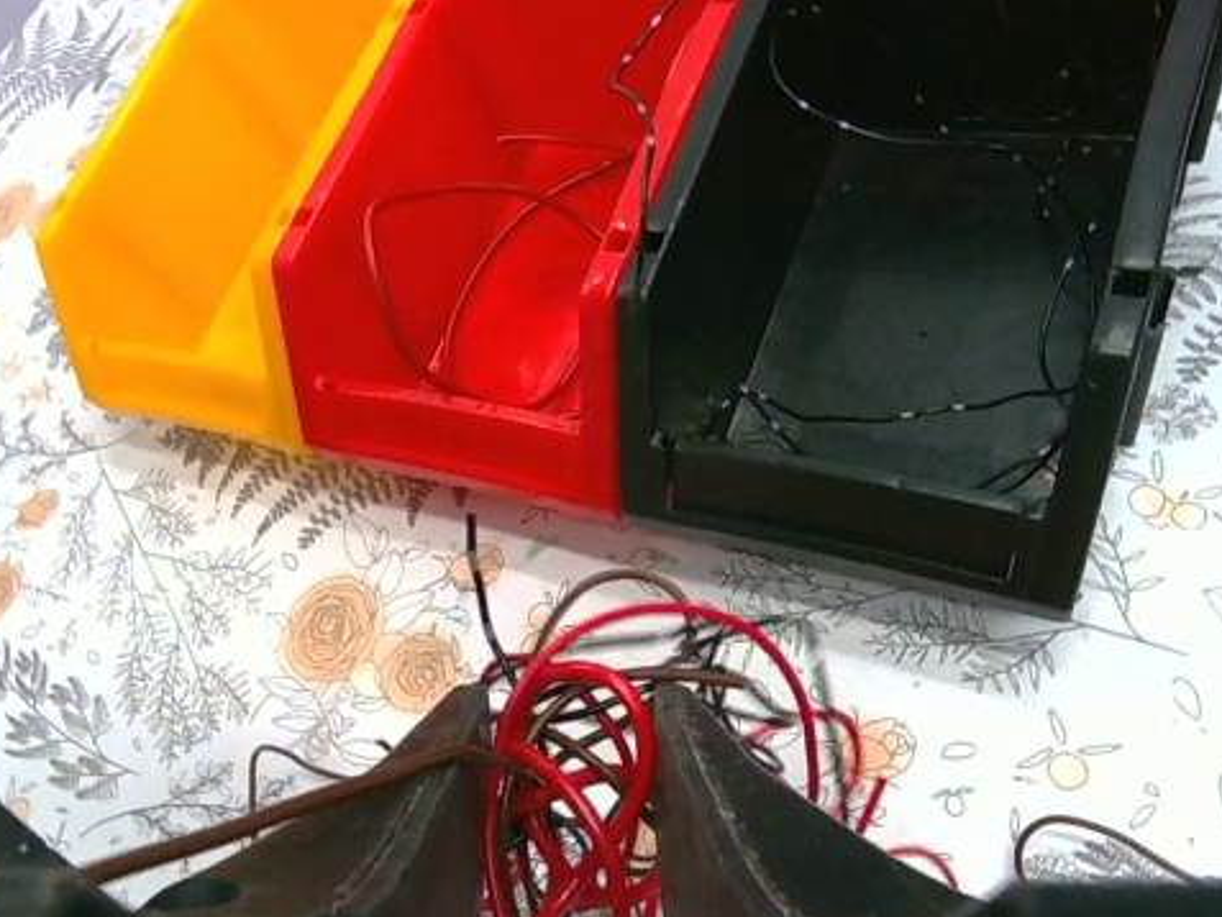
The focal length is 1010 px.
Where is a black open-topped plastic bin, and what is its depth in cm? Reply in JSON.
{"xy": [913, 213], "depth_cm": 32.3}
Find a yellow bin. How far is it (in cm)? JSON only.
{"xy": [160, 236], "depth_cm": 40.0}
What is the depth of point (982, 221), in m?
0.313
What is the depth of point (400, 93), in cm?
33.0
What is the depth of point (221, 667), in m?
0.357
